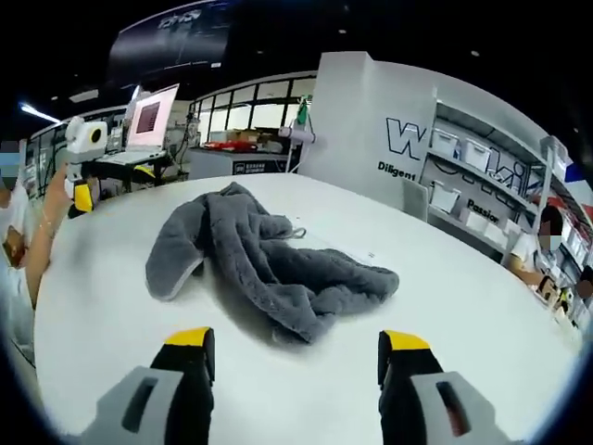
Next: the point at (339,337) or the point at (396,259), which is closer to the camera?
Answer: the point at (339,337)
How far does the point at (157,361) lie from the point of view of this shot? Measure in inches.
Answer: approximately 2.5 inches
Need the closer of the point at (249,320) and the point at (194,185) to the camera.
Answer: the point at (249,320)
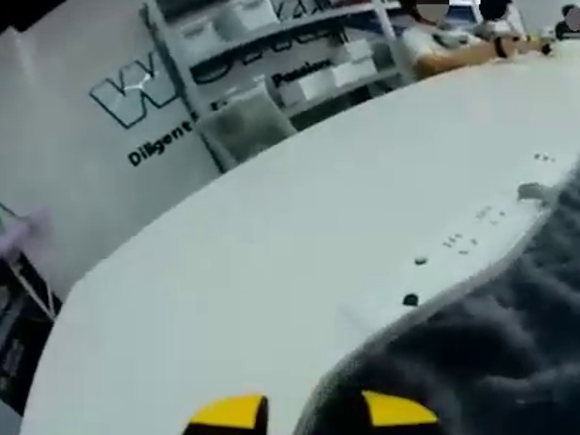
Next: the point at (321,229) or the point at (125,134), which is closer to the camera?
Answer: the point at (321,229)
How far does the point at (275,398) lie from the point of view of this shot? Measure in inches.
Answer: approximately 5.7 inches
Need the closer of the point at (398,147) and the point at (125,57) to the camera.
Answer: the point at (398,147)
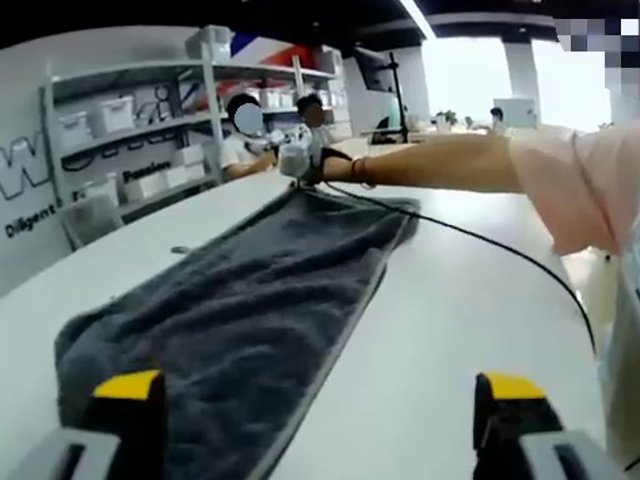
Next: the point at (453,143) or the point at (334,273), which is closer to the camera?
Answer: the point at (334,273)
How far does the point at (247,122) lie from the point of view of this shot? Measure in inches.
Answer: approximately 65.3 inches
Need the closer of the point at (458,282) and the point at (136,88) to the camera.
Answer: the point at (458,282)
